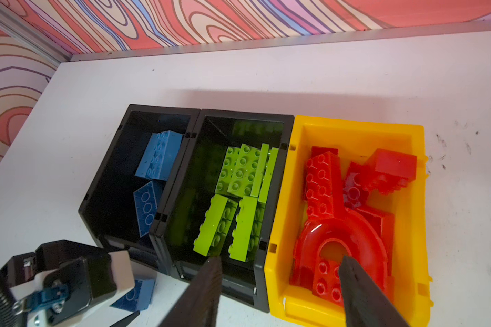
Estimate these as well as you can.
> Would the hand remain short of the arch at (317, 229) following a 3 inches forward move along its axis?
yes
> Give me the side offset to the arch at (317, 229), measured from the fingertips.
right by 4 centimeters
